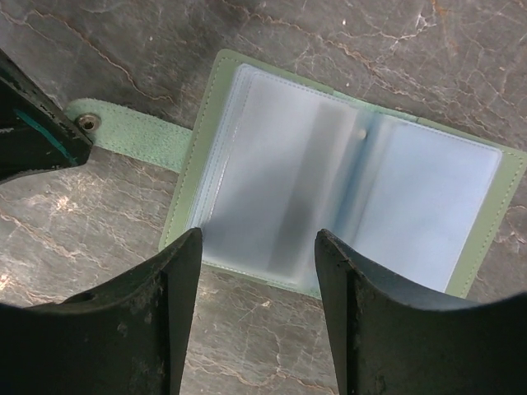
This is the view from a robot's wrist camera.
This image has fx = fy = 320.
1. Does the pale green strap appear on the right-hand side relative to the gripper?
No.
2. how much to nudge the hand left or right for the card holder at (302,162)
In metres, please.
0.023 right
3. The card holder at (302,162): how far in front of the fingers, along the direction the hand points in metres?
0.034
4. Would moving the gripper 0.02 m in its pointing direction leave it still before the pale green strap?
Yes.
